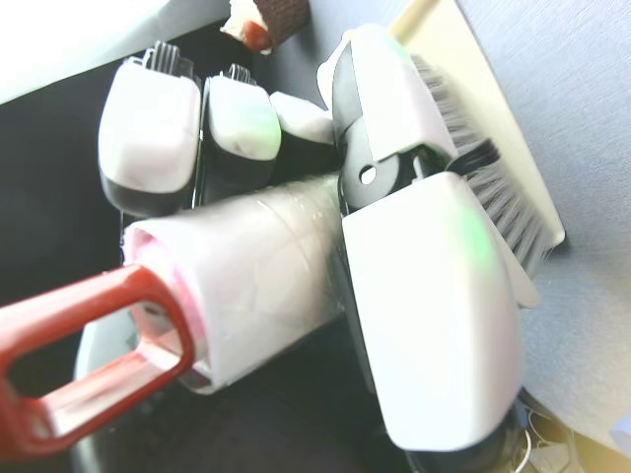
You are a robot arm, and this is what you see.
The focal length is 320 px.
camera-to-point column 565, row 35 distance: 14.5cm
depth to point column 595, row 234: 18.6cm
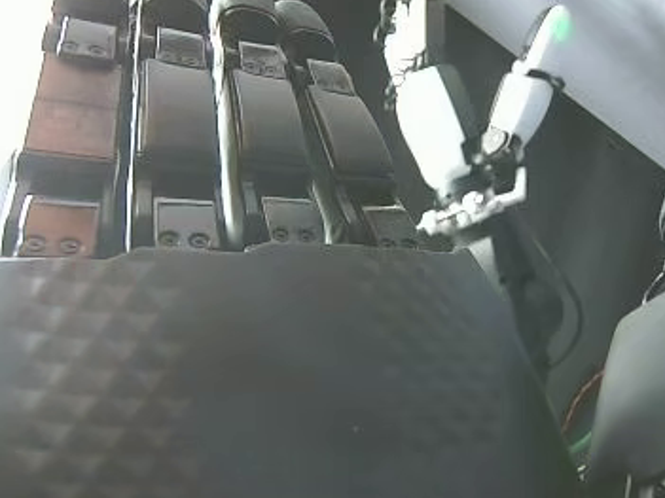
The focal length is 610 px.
camera-to-point column 616, row 152 distance: 86.1cm
depth to point column 599, row 249: 87.2cm
